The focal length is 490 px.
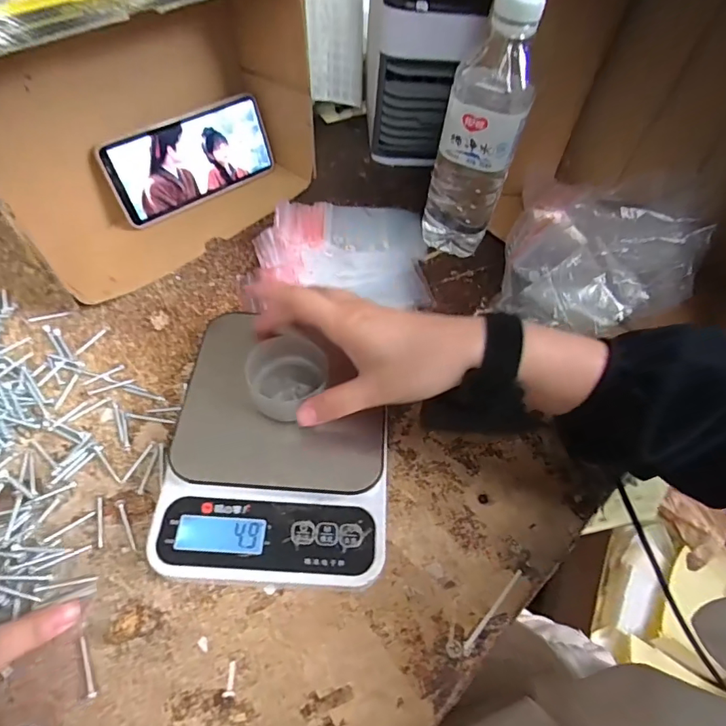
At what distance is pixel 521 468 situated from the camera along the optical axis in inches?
14.38

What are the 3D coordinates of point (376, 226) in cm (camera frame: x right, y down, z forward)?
(1.4, -14.0, 49.9)

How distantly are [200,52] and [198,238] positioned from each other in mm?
166

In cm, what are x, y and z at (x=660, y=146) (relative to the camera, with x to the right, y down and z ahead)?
(28.4, -20.6, 46.6)

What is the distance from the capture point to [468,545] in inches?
13.06

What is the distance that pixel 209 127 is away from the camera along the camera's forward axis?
1.560 ft

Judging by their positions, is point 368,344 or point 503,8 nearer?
point 368,344

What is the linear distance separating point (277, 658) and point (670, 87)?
0.54 meters

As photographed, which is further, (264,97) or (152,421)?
(264,97)

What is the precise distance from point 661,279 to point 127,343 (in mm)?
455

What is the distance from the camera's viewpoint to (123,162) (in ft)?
1.44

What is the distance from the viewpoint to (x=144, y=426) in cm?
36.2

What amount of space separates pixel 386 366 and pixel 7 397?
281mm

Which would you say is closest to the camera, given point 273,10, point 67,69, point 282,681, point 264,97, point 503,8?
point 282,681

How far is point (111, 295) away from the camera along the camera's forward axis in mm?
423

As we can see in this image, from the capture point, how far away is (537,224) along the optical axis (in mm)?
462

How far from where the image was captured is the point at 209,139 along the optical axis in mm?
479

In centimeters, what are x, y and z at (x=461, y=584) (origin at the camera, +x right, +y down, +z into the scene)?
(6.3, 14.3, 31.6)

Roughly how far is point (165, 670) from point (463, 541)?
196 mm

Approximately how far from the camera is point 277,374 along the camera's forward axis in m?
0.35

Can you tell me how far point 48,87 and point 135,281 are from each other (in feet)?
0.52

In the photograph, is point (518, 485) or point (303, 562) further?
point (518, 485)

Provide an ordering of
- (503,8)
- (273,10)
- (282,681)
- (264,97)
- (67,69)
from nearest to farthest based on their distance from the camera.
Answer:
(282,681), (503,8), (67,69), (273,10), (264,97)
